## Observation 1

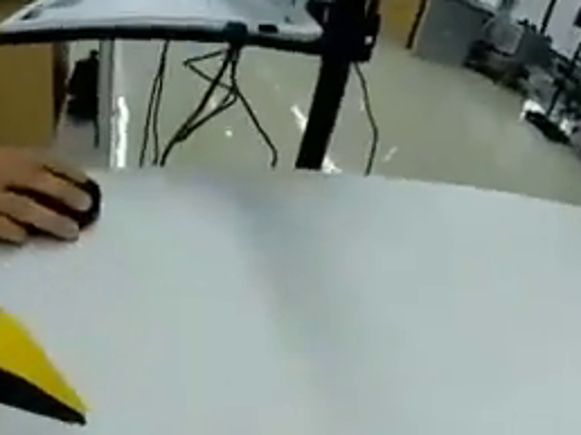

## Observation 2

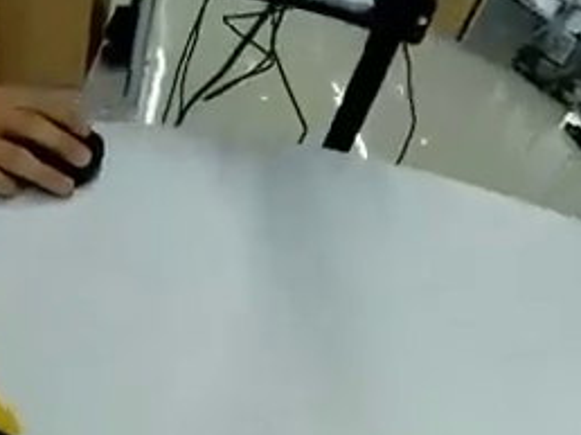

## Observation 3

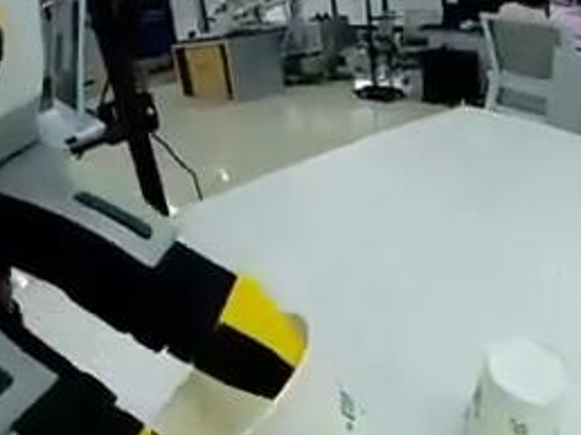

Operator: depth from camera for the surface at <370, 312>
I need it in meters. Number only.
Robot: 0.415
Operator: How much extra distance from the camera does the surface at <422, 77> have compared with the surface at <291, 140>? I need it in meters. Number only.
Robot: 0.740
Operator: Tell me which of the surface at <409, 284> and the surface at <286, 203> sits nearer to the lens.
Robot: surface at <409, 284>
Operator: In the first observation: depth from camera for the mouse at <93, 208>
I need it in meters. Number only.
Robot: 0.356
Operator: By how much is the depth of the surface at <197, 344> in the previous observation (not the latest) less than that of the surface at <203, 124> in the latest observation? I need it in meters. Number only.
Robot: 3.976
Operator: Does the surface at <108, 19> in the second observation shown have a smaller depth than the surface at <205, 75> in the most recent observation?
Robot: yes
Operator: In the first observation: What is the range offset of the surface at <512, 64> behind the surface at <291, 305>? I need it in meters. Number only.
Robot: 4.327
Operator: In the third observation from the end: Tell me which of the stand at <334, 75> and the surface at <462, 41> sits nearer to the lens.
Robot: stand at <334, 75>
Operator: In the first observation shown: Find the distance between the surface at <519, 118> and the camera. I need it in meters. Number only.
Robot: 3.977
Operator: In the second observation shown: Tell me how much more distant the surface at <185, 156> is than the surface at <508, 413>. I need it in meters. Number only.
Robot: 0.079
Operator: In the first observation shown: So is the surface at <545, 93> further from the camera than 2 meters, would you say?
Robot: yes
